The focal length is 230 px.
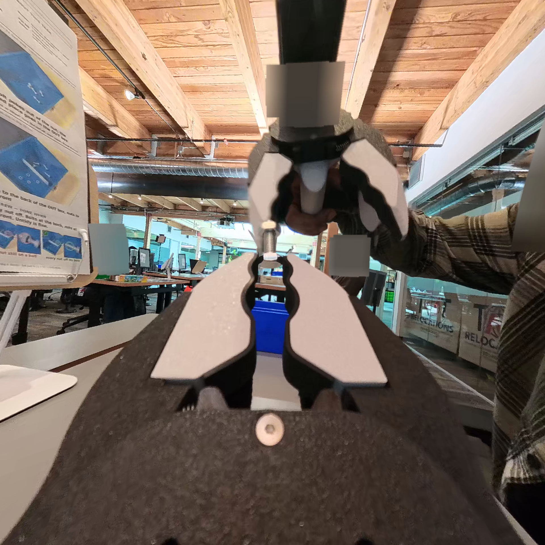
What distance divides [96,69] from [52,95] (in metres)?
4.221

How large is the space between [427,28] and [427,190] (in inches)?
72.01

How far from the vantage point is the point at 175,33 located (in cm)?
249.4

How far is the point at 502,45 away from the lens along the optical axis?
2135 mm

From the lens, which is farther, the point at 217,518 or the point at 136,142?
the point at 136,142

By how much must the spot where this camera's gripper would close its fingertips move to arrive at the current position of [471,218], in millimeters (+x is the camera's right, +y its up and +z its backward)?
(329, 79, -233)

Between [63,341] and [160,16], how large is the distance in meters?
3.386

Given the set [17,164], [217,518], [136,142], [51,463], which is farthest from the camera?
[136,142]

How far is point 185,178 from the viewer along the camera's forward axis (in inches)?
185.82

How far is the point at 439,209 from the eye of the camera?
148.93 inches

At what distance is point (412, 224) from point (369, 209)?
0.220 m

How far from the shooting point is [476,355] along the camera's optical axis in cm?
266.0

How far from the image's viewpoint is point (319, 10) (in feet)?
0.472

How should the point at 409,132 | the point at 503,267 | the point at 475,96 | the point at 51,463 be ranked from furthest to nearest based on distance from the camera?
the point at 409,132
the point at 475,96
the point at 503,267
the point at 51,463

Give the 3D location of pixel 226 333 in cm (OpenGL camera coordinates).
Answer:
(-1.5, -2.0, -7.6)

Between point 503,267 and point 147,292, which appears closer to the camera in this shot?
point 503,267

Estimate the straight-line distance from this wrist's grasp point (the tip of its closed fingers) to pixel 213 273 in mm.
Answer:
48

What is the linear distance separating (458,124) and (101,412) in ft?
13.402

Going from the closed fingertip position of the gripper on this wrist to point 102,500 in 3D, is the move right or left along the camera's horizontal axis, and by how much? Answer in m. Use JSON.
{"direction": "left", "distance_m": 0.029}

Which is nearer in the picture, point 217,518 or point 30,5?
point 217,518

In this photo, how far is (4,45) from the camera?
0.971ft

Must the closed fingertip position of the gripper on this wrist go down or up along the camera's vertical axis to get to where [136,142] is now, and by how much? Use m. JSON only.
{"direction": "up", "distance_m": 2.400}

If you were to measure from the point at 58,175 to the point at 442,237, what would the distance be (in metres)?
0.621

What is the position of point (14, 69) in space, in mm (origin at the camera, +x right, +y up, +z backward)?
(-344, 270, -304)

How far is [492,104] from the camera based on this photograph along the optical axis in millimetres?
2342

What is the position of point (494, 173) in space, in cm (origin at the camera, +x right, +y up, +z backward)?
(289.1, 128.6, -297.2)

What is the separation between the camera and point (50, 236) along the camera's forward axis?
0.333 m
